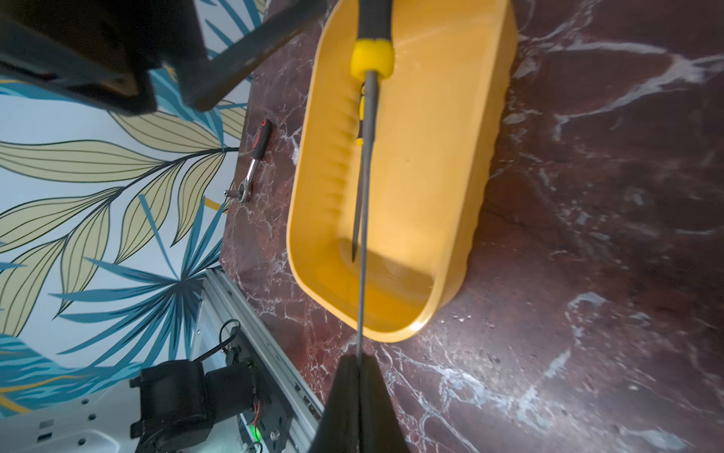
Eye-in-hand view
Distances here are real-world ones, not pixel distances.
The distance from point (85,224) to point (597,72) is 70 centimeters.
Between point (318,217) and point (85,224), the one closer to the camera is point (318,217).
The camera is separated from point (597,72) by 15 centimeters.
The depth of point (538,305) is 16 centimeters.
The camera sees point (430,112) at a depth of 22 centimeters.
